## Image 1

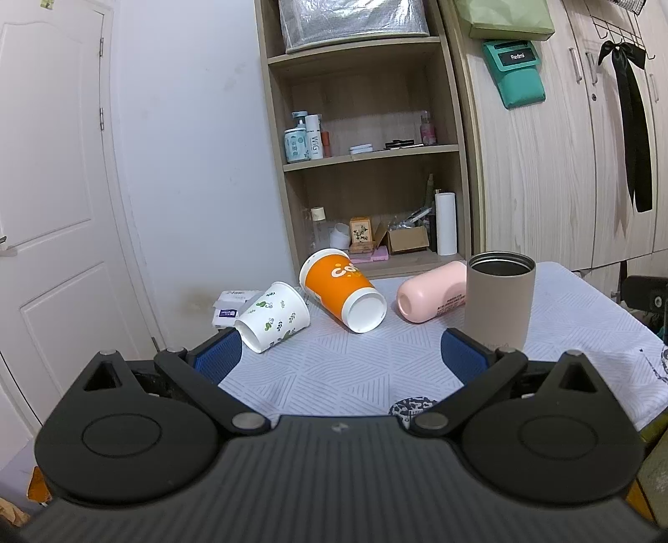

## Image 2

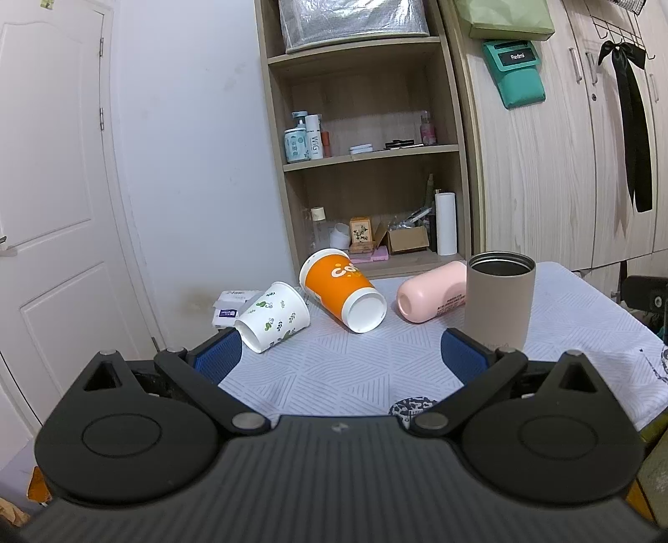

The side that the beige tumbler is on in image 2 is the right.
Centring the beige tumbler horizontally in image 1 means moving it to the left.
